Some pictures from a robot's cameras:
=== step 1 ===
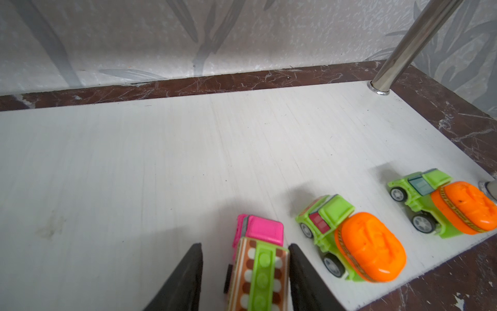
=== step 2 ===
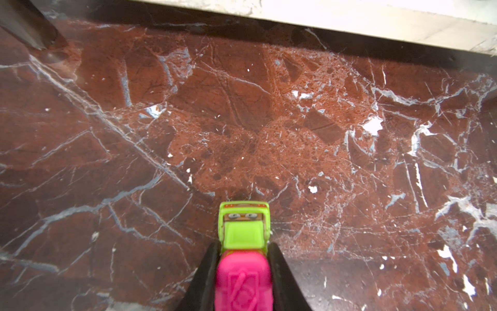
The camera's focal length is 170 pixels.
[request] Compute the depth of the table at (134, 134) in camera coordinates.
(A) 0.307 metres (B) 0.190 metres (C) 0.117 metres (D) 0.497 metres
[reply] C
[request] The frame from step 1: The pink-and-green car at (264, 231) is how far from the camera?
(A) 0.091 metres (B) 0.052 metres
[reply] A
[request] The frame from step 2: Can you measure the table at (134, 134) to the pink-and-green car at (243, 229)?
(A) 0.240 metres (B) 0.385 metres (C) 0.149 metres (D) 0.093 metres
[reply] D
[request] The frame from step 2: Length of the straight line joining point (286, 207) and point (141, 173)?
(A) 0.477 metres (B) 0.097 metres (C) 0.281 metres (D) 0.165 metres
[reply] B
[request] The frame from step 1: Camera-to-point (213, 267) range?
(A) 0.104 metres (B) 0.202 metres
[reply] A
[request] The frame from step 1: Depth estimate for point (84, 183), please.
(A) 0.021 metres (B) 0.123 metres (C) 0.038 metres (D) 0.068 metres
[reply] B
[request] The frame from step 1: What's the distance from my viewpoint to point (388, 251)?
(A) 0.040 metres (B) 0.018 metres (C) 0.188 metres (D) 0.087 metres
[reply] D
